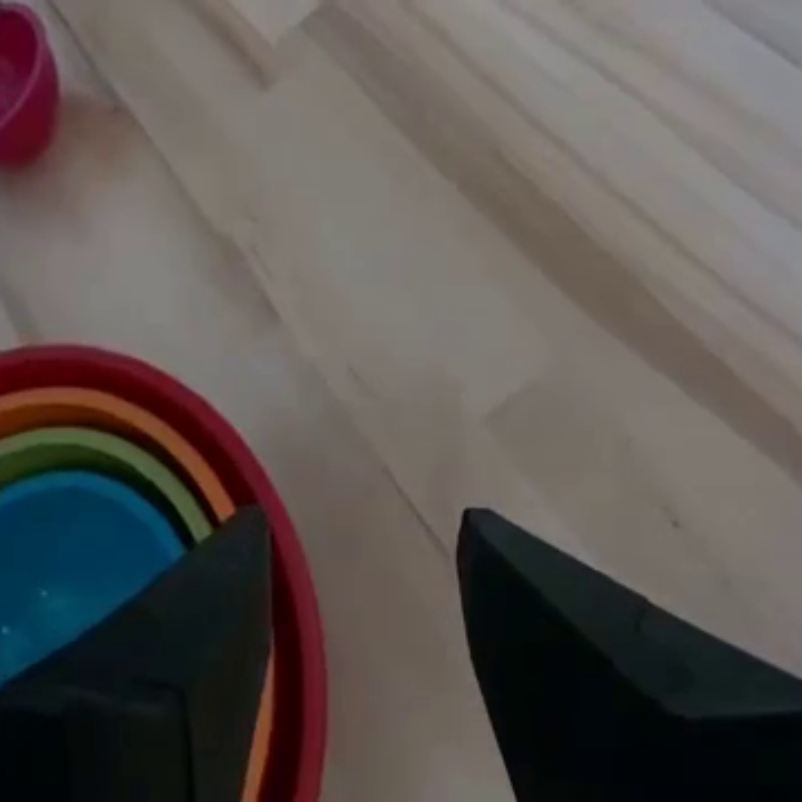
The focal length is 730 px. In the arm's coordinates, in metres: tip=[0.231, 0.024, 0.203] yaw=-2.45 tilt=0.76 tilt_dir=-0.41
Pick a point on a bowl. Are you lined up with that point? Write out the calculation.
Bowl: at (61, 546)
Where the gripper would land if it went straight down: (529, 597)
Gap right in the image ≈ -0.188 m
Gap up in the image ≈ 0.021 m
Image right, in the arm's axes = (cos(yaw), sin(yaw)) = (cos(-2.45), sin(-2.45)) = (-0.770, -0.638)
Image up, in the arm's axes = (-sin(yaw), cos(yaw)) = (0.638, -0.770)
Move = gap right × image right + gap up × image up = -0.188 × (-0.770, -0.638) + 0.021 × (0.638, -0.770) = (0.158, 0.104) m
Goal = tip + move = (0.231, 0.024) + (0.158, 0.104) = (0.389, 0.128) m
Length of the move = √(0.158² + 0.104²) = 0.189 m
Lined up (within 0.02 m)? 0.189 ≥ 0.02, so no
